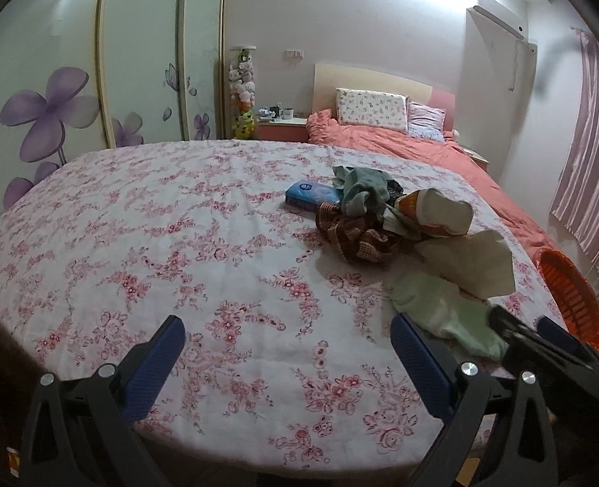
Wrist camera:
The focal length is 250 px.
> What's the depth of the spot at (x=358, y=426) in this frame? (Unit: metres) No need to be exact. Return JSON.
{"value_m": 0.13}
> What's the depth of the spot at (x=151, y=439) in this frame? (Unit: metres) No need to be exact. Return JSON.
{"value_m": 0.10}
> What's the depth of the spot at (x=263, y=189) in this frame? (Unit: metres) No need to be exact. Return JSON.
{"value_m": 0.36}
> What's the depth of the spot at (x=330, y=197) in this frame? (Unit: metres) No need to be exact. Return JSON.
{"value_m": 0.31}
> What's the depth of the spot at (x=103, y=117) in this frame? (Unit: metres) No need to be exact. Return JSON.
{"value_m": 0.68}
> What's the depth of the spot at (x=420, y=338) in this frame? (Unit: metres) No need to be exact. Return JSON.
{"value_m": 0.09}
